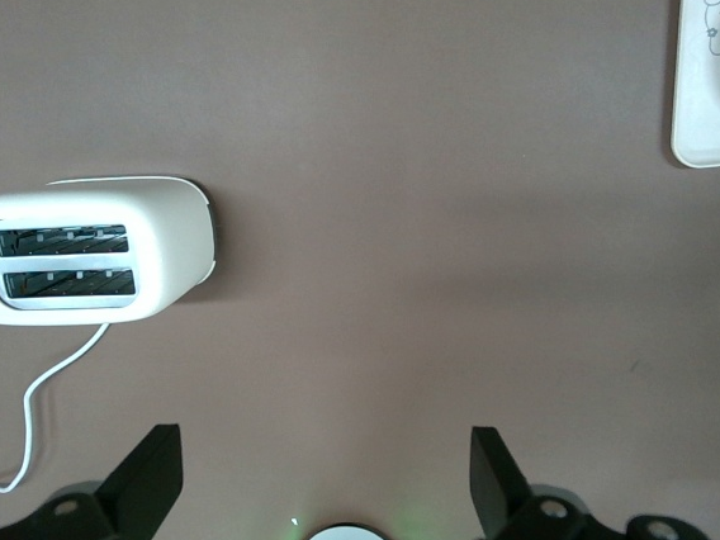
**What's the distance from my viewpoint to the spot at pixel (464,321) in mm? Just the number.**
630

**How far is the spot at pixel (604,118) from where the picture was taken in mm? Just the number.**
564

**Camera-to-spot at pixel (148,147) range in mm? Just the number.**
583

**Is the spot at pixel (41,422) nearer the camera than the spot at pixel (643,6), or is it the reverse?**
spot at pixel (643,6)

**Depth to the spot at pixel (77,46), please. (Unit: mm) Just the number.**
555

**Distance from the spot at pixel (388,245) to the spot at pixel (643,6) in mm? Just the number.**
382

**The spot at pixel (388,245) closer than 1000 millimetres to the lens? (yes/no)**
yes

